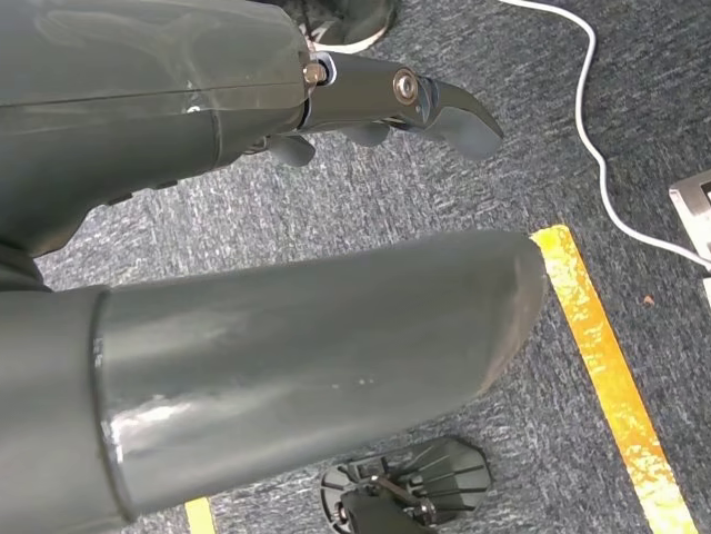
[INFO] the point at <384, 170> camera range (cm): 72.1
[INFO] the point at <533, 352> depth estimate (cm): 61.4
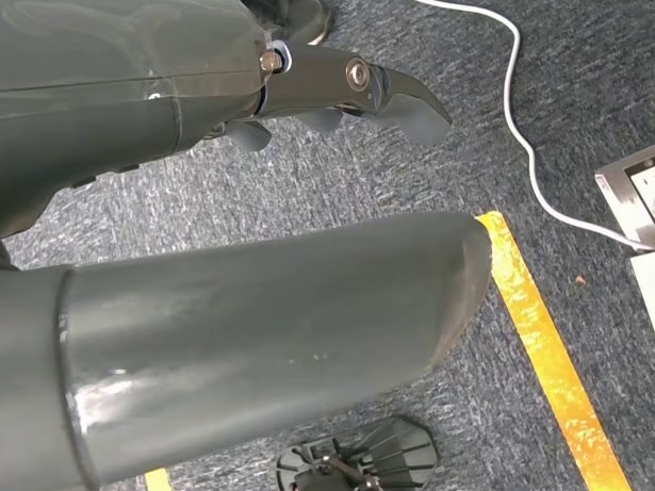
[INFO] the point at <507, 305> camera range (cm): 61.5
[INFO] the point at <367, 136> depth estimate (cm): 71.7
